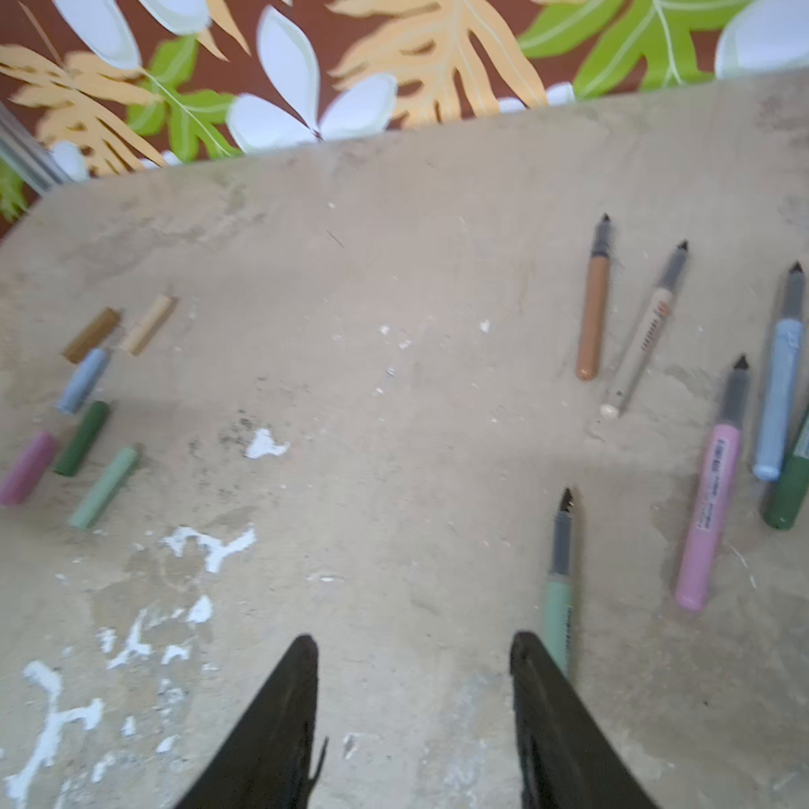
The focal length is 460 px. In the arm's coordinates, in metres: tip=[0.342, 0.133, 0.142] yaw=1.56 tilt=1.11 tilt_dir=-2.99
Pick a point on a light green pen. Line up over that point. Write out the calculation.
Light green pen: at (560, 582)
Spot straight below the gripper: (496, 703)
Gap right in the picture ≈ 0.036 m
Gap up in the picture ≈ 0.041 m
Picture right, in the arm's axes = (cos(yaw), sin(yaw)) = (cos(1.56), sin(1.56)) = (0.011, 1.000)
Picture up, in the arm's axes = (-sin(yaw), cos(yaw)) = (-1.000, 0.011)
Move = gap right × picture right + gap up × picture up = 0.036 × (0.011, 1.000) + 0.041 × (-1.000, 0.011) = (-0.041, 0.036) m
New position = tip + move = (0.342, 0.133) + (-0.041, 0.036) = (0.301, 0.169) m
Length of the move = √((-0.041)² + 0.036²) = 0.055 m
Lined up to begin with (within 0.02 m)? 0.055 ≥ 0.02, so no
